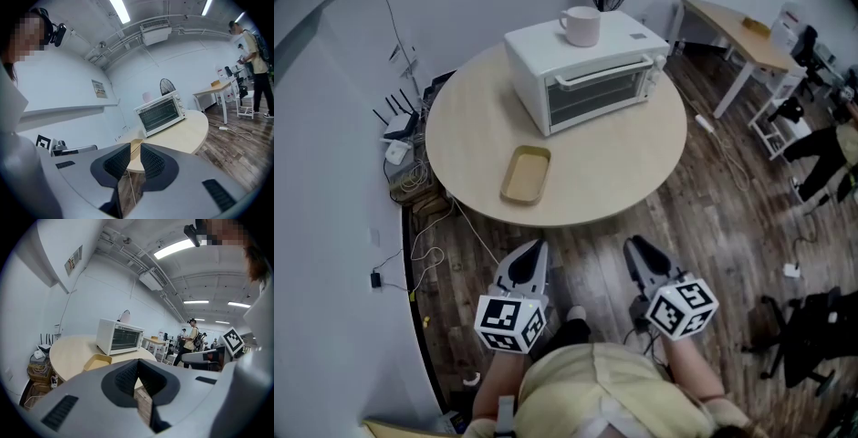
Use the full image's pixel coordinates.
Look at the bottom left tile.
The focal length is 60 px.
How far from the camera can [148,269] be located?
1.796 meters

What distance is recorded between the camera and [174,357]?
1.685 m

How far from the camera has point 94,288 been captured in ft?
4.715

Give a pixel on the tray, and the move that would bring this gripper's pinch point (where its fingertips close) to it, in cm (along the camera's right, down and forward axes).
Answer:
(97, 362), offset (-23.4, 14.2, 20.2)

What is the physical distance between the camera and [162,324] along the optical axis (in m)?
3.812

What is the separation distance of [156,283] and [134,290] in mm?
905

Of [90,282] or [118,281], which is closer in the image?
[90,282]

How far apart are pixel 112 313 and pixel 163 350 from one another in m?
2.640

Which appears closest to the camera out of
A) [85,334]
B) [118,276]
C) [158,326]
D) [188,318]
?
[85,334]

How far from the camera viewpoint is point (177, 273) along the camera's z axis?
70.65 inches

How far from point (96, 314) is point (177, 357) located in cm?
275.5

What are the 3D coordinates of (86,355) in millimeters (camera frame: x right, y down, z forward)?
(-346, 182, 354)

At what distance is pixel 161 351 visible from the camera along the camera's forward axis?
2859 mm

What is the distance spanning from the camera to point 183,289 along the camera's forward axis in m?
2.688

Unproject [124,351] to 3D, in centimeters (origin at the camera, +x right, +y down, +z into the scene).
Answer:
(-11.0, 20.4, 54.9)

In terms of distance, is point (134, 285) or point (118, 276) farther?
point (134, 285)

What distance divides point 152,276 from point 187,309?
4.664 metres

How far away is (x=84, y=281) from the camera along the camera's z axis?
1214 millimetres

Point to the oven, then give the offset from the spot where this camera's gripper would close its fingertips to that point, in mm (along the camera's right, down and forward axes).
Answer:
(119, 336), offset (-154, 15, 404)
